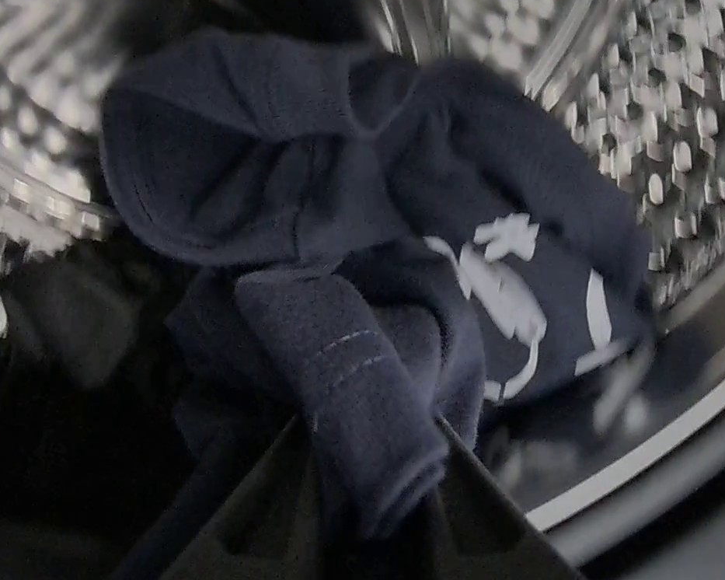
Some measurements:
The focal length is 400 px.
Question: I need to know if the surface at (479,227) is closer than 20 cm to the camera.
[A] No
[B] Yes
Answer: [B]

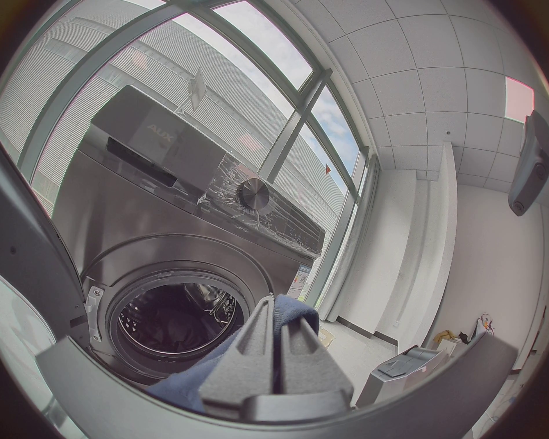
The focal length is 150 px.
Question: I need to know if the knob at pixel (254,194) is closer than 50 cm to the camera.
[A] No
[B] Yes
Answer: [B]

